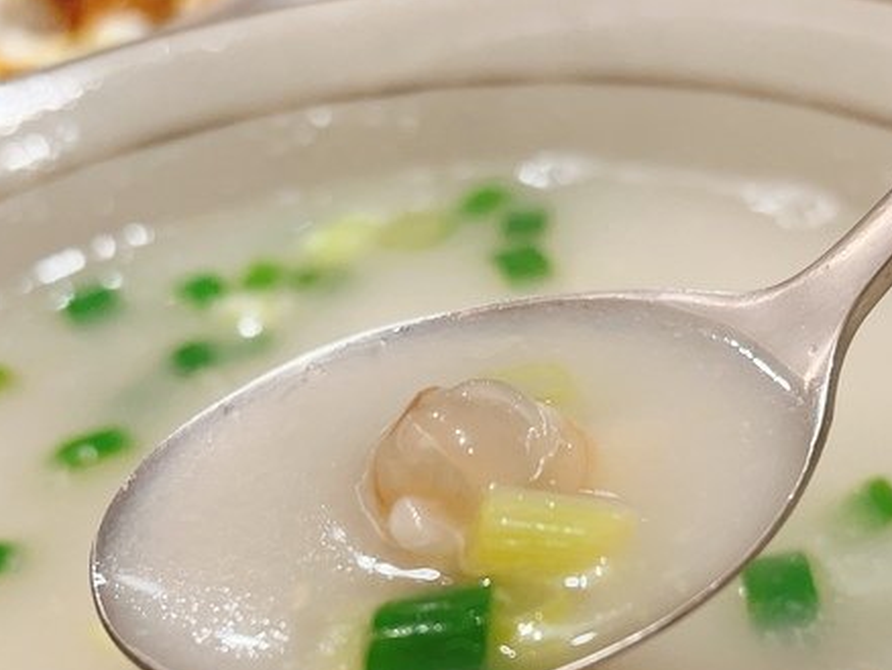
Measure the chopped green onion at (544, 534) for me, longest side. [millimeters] 13
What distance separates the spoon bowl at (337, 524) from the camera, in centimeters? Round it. 19
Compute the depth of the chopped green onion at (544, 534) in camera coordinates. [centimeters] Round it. 18
